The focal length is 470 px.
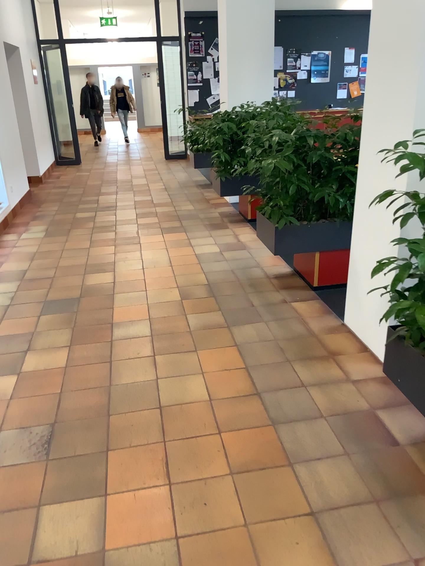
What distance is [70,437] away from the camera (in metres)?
2.15

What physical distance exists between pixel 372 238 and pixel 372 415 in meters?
0.90

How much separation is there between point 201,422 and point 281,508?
0.59 meters

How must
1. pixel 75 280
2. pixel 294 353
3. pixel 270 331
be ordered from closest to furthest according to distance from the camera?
pixel 294 353
pixel 270 331
pixel 75 280

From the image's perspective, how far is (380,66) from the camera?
230 cm

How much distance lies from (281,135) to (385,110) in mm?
933

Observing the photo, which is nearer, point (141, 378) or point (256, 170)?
point (141, 378)

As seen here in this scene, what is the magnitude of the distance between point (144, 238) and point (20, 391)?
257 centimetres

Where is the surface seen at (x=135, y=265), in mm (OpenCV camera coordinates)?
(-678, -102, 4176)

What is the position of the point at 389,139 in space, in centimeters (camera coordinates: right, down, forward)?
(87, -67, 231)

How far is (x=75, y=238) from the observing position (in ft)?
16.1

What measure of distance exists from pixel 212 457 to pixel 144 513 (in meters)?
0.38

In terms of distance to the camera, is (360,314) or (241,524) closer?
(241,524)

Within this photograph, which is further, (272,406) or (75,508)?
(272,406)

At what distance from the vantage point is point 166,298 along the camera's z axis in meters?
3.52

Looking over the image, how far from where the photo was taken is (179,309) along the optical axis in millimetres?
3344

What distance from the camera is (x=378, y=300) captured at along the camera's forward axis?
2.60 m

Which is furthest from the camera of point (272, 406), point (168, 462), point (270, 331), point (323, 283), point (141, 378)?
point (323, 283)

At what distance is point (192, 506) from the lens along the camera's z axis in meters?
1.77

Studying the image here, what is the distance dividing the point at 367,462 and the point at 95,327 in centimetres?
191

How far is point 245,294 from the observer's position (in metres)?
3.56

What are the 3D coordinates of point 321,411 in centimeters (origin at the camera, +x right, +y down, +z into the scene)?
(52, 64, 225)

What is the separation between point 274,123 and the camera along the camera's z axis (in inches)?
130
